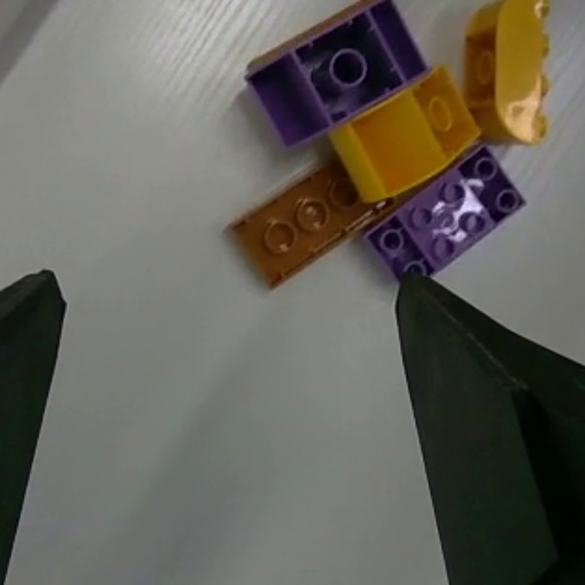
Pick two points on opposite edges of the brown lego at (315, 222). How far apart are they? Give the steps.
Real size ≈ 3.0 cm
Edge pixels: (291, 186), (332, 248)
Size in the image = sqrt((332 - 291)^2 + (248 - 186)^2) = 74 px
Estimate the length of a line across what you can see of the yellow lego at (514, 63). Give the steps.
Real size ≈ 3.1 cm
Edge pixels: (466, 63), (541, 63)
Size in the image = 541 - 466 = 75 px
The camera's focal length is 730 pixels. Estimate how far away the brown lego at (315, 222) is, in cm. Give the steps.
Distance = focal length * real size / size in the image = 730 * 3.0 / 74 = 29.6 cm
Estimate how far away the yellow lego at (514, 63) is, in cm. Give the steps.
Distance = focal length * real size / size in the image = 730 * 3.1 / 75 = 30.2 cm
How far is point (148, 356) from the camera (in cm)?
30.1
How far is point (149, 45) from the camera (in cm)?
29.3
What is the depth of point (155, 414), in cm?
30.3
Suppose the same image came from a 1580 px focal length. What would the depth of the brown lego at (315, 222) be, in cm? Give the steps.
Distance = focal length * real size / size in the image = 1580 * 3.0 / 74 = 64.1 cm
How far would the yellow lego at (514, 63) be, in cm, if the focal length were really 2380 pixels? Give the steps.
Distance = focal length * real size / size in the image = 2380 * 3.1 / 75 = 98.4 cm
